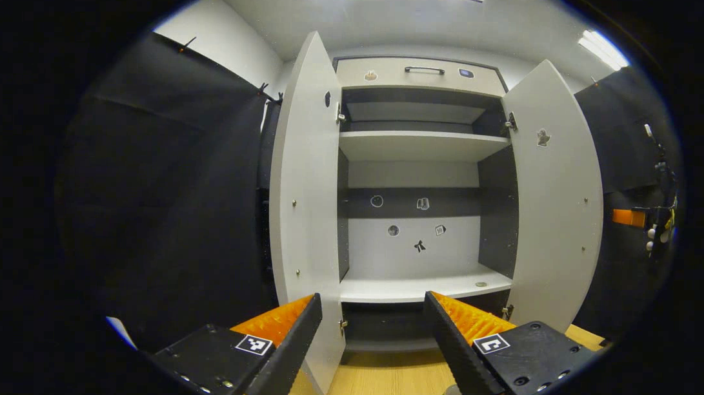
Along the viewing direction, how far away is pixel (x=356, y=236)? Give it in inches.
27.1 inches
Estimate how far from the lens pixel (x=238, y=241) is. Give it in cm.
86.4 centimeters
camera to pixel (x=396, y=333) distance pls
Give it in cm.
47.7 centimeters
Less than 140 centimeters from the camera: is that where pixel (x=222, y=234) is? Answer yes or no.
Yes
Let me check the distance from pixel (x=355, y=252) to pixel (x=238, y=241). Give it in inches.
23.1 inches
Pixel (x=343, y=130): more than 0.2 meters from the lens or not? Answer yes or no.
Yes
